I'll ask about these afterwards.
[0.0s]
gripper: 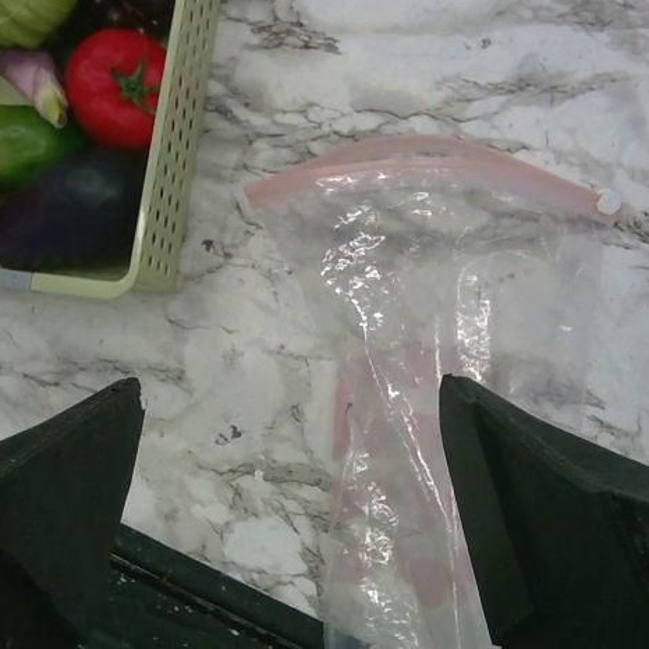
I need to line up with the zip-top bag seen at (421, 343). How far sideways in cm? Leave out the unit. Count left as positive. -8.0
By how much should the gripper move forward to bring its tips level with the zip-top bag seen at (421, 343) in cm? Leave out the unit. 14.7
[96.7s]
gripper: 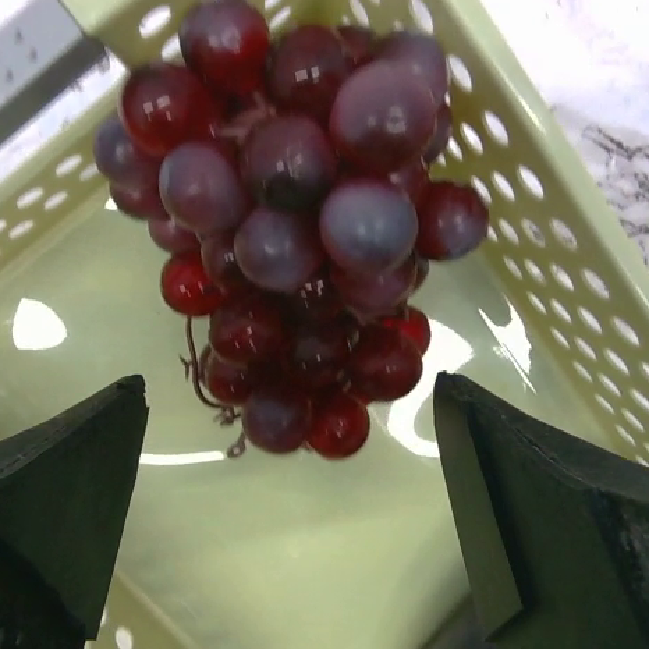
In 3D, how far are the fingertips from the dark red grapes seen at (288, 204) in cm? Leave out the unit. 5.6
